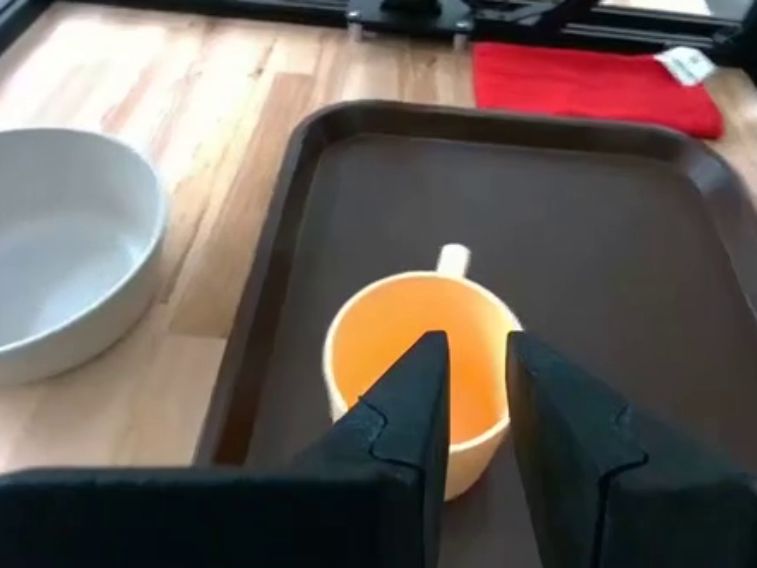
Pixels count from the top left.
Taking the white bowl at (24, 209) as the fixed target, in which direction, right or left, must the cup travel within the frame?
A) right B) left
B
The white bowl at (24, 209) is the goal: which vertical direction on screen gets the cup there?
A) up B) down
A
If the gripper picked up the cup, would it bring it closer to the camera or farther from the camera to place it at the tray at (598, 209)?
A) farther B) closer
A
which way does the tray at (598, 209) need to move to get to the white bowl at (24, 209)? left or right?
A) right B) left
B
